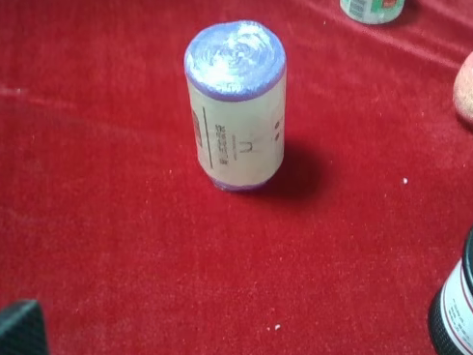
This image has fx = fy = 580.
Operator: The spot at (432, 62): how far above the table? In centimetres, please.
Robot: It's 0.0 cm up.
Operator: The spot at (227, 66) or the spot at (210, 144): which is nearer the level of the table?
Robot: The spot at (210, 144) is lower.
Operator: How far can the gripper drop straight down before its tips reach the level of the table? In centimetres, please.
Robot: The tips are 26.1 cm up.
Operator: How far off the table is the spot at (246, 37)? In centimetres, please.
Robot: Its height is 11.6 cm.
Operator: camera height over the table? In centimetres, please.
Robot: It's 38.2 cm up.
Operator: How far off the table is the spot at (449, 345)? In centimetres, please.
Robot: It's 2.3 cm up.
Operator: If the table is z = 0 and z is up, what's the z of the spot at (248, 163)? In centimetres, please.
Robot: It's 3.8 cm up.
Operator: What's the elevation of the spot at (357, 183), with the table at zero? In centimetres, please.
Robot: It's 0.0 cm up.
